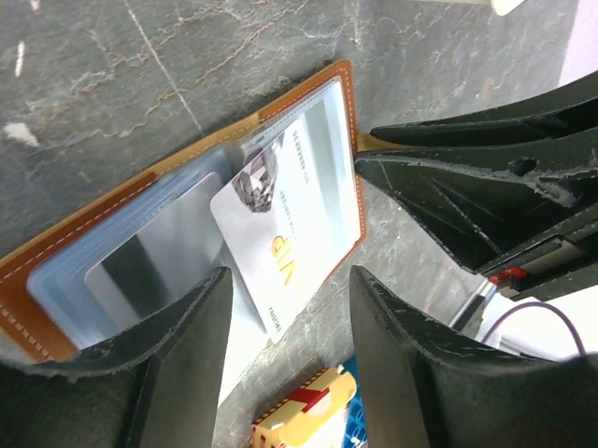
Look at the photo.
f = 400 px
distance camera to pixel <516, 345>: 73.3 cm
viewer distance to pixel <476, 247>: 19.1 cm
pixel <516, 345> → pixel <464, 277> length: 38.3 cm
